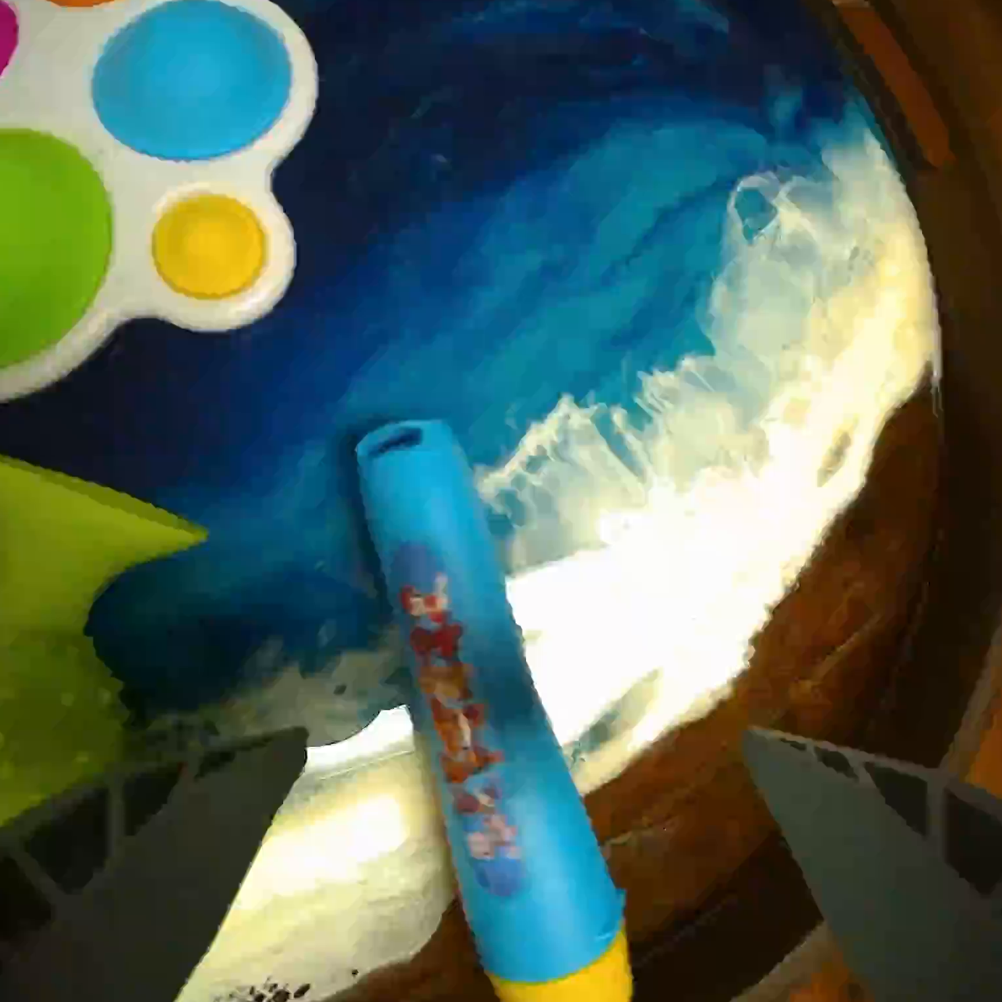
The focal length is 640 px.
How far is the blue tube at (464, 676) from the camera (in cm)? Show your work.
Physical size ≈ 13.5 cm
Opposite edges: (378, 429), (568, 976)
Size in the image = √((568 − 378)² + (976 − 429)²) = 579 px
Distance from the camera = focal length × physical size / size in the image = 640 × 13.5 / 579 = 14.9 cm
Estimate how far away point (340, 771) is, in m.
0.159
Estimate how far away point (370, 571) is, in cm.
16.0
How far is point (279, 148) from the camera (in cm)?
14.3
